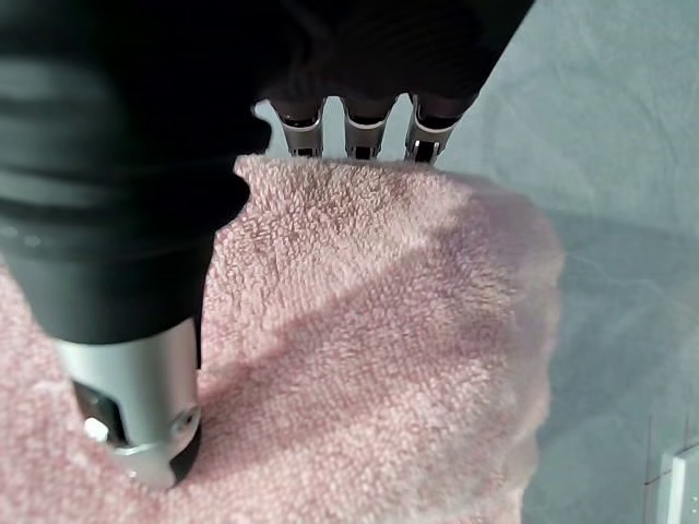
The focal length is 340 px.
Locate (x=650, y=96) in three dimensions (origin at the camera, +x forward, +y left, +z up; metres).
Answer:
(0.284, -0.265, 0.151)

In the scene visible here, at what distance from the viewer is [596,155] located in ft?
0.889

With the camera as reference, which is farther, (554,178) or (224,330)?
(554,178)

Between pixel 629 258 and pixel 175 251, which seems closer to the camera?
pixel 175 251

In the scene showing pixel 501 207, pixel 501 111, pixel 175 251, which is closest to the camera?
pixel 175 251

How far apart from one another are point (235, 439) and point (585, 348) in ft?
0.961

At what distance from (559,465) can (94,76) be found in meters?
0.375

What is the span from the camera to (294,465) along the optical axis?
0.417ft

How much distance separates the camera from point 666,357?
0.320 m

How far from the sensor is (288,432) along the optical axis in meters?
0.128

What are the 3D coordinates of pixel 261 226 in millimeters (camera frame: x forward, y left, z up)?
(126, 26, 19)

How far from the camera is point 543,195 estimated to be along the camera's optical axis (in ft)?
0.846

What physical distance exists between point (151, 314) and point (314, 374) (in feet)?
0.234

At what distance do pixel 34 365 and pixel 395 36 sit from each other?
0.150 meters

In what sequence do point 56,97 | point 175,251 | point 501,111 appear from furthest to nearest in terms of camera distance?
point 501,111, point 175,251, point 56,97

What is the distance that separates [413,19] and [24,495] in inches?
6.43

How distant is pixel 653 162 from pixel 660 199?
1.30 inches

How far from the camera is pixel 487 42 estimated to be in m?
0.074

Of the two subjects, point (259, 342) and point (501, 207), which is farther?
point (501, 207)

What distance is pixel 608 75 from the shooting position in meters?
0.268

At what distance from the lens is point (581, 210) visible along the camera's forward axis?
271 mm

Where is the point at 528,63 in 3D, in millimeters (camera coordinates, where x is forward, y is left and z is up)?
(244, -138, 151)

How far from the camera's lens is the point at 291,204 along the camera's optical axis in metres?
0.131
